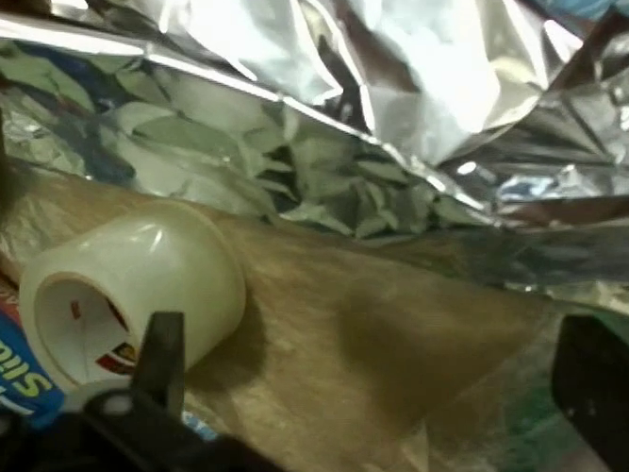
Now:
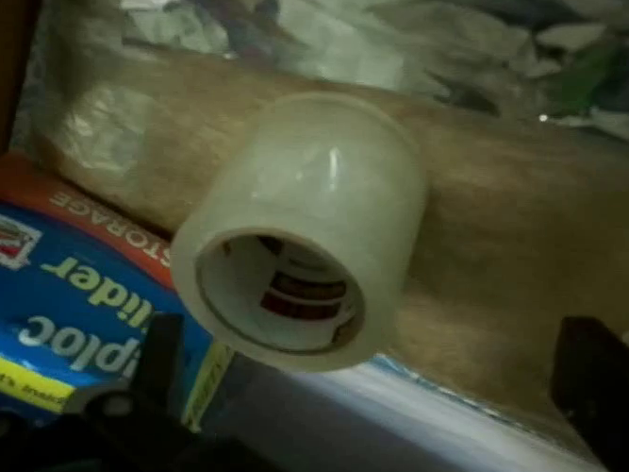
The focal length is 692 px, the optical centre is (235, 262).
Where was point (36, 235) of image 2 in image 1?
out of view
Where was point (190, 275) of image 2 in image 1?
[31, 319]
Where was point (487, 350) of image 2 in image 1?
[314, 445]
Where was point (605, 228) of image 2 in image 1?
[377, 319]
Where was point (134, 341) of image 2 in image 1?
[2, 388]
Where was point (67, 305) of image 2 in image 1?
out of view
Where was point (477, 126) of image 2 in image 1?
[266, 226]
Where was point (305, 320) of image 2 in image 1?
[126, 374]
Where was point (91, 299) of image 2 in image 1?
out of view
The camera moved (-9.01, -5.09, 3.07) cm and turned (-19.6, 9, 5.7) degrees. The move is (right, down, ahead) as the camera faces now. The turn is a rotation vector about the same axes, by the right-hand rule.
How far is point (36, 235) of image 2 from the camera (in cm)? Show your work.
Same point in image 1: out of view, so can't triangulate
Depth: about 20.7 cm
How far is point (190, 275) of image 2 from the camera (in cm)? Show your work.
Same point in image 1: (31, 319)
Lens distortion: small
Without the rotation = (31, 319) rotated by (19.6, -9, -5.7) degrees = (-107, 102)
Disparity in x = -107 - 190 = -297 px
Pixels from centre = -107 - 235 = -342 px
Depth = (focal length * move right - pixels from centre * move ahead) / disparity = (692 * (-9.01) - (-342) * 3.07) / (-297) = (-6234.92 - (-1049.94)) / (-297) = -5184.98 / (-297) = 17.5 cm
